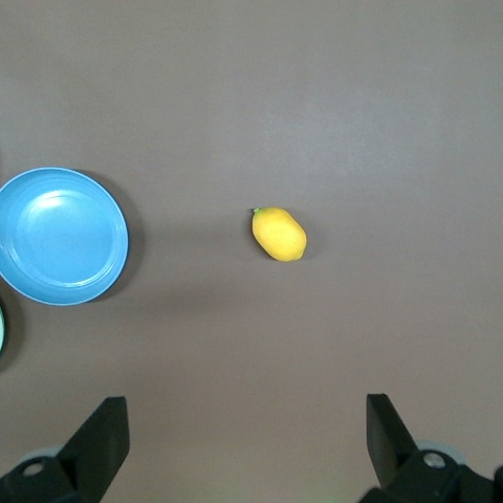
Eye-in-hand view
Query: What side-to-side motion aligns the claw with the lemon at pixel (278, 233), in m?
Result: Right: 0.019m.
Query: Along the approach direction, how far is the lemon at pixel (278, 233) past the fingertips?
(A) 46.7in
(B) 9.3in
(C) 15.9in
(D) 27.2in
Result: C
